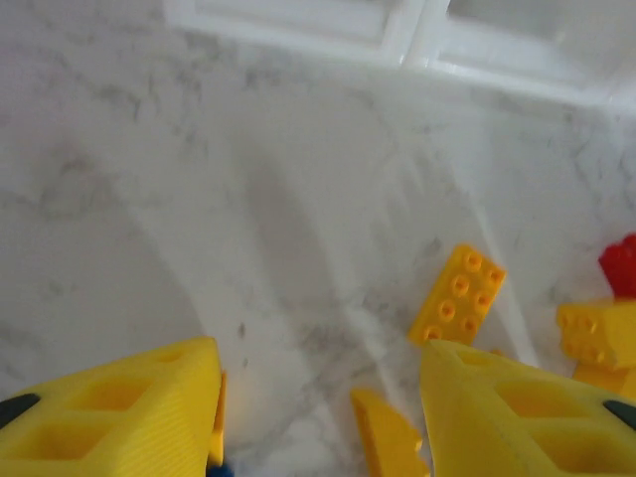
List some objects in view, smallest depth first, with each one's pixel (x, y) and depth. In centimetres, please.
yellow toy brick: [392, 444], 17.9 cm
yellow toy brick: [600, 333], 20.9 cm
yellow toy brick: [459, 301], 21.3 cm
yellow toy brick: [603, 379], 21.6 cm
red toy brick: [617, 261], 23.5 cm

